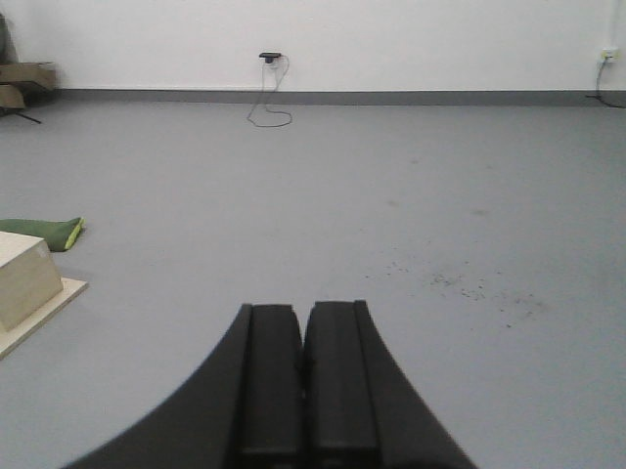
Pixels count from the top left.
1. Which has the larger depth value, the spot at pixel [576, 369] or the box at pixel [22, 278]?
Of the two, the spot at pixel [576, 369] and the box at pixel [22, 278], the farther is the box at pixel [22, 278].
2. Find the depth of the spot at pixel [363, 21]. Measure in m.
The spot at pixel [363, 21] appears at a camera distance of 2.96m.
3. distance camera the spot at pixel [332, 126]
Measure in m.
In this image, the depth of the spot at pixel [332, 126] is roughly 2.90m.
